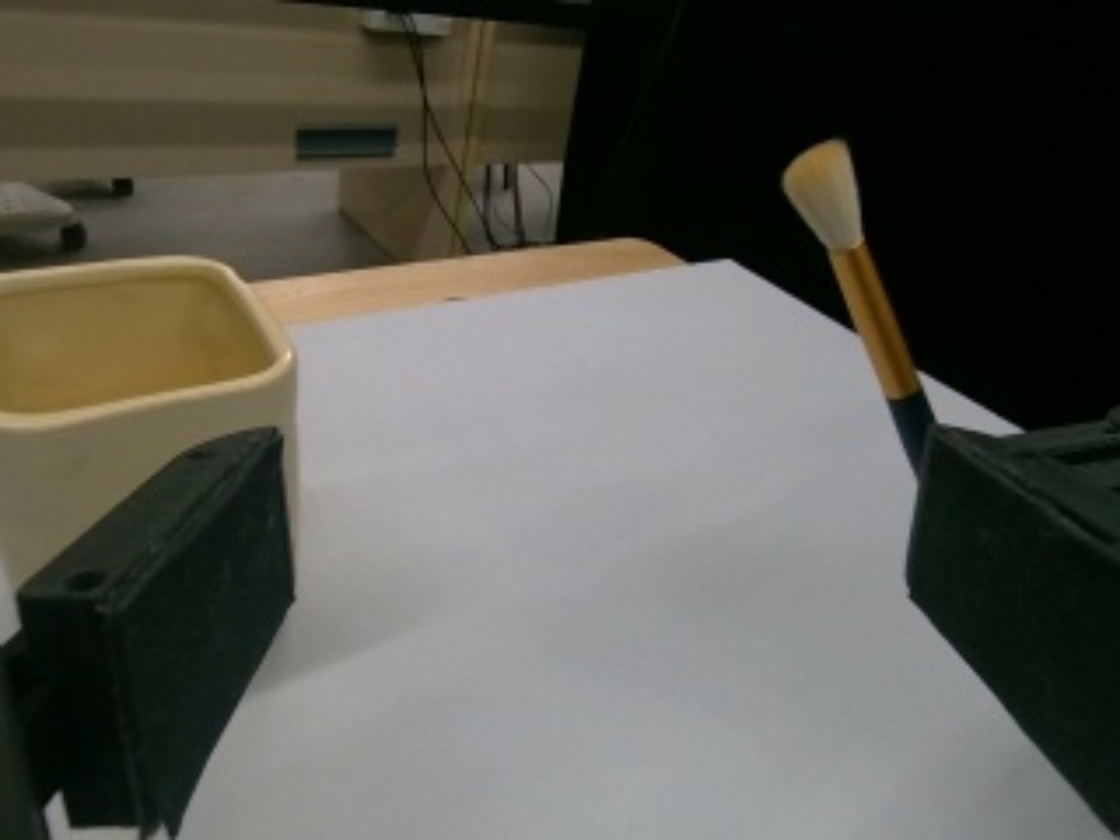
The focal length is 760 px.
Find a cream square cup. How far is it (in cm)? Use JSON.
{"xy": [117, 358], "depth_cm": 25.6}
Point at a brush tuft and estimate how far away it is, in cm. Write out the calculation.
Position in the image: (817, 173)
Opposite edges: (804, 212), (857, 185)
Size in the image = √((857 − 804)² + (212 − 185)²) = 59 px
Real size ≈ 1.0 cm
Distance = focal length × real size / size in the image = 760 × 1.0 / 59 = 12.9 cm
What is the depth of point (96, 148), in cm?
125.3
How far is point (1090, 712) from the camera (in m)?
0.068
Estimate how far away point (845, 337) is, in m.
0.563
